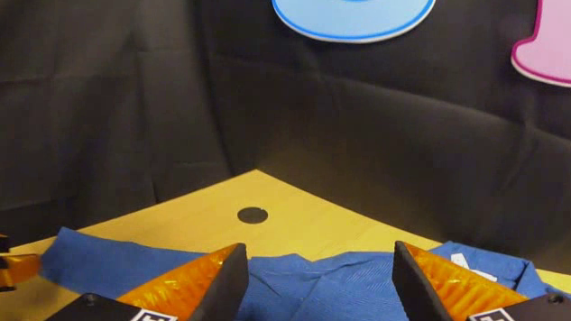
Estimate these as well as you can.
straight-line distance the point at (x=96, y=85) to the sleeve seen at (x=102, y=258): 18.0 inches.
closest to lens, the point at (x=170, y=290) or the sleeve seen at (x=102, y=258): The point at (x=170, y=290).
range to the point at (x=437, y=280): 3.9 inches.
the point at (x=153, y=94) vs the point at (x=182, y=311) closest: The point at (x=182, y=311).
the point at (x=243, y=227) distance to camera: 18.9 inches.
